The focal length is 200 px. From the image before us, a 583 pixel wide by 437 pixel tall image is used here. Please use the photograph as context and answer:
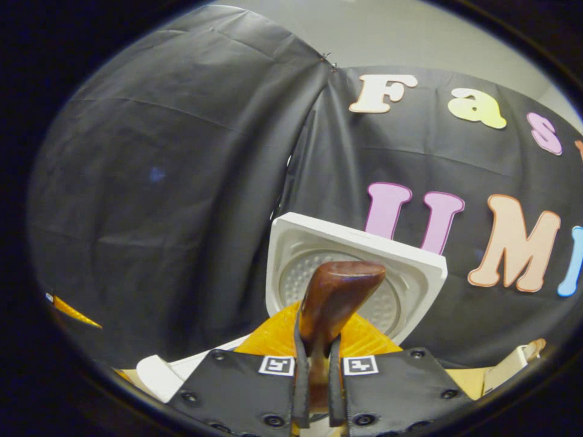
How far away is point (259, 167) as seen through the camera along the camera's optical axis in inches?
22.68

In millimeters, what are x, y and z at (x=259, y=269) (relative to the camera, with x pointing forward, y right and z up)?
(680, -120, -208)

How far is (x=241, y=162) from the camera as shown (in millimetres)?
570

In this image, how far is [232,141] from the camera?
0.539 metres

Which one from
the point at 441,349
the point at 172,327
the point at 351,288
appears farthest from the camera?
the point at 172,327

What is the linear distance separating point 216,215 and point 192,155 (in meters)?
0.236

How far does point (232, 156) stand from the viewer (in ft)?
1.833

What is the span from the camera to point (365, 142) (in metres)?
0.606

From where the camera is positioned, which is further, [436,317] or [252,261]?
[252,261]

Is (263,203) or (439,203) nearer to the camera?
(439,203)

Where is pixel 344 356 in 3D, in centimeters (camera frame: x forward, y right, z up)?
(6.6, 2.2, -7.3)

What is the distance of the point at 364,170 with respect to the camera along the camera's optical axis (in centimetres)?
60.0

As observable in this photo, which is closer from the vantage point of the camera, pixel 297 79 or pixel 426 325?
pixel 426 325

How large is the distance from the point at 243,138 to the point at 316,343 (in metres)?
0.596

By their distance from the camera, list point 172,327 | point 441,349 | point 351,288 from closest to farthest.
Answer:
point 351,288
point 441,349
point 172,327

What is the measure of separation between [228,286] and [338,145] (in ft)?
2.270

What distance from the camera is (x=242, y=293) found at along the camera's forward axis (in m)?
0.650

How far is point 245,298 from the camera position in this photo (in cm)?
68.6

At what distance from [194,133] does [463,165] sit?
831 mm

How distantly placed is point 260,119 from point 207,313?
77.7 cm

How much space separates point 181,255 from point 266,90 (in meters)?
0.628

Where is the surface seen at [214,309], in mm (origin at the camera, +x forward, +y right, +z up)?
(611, -303, -377)

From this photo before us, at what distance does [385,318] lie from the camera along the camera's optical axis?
0.174 meters
